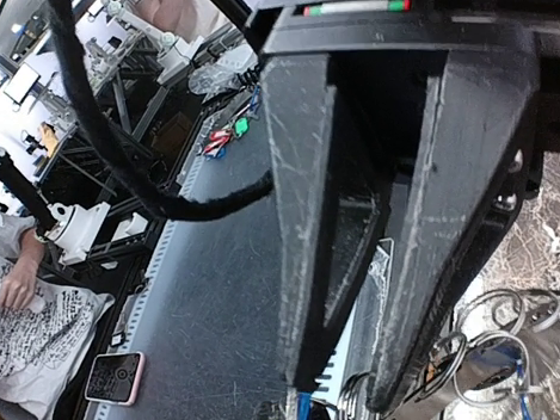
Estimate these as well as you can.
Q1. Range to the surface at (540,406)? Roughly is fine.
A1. 20 cm

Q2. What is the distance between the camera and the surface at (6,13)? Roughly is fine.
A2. 383 cm

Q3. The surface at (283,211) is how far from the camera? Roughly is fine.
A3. 9 cm

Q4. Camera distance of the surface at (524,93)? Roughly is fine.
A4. 7 cm

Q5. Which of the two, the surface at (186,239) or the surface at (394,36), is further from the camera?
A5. The surface at (186,239)

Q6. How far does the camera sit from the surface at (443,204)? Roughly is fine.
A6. 7 cm

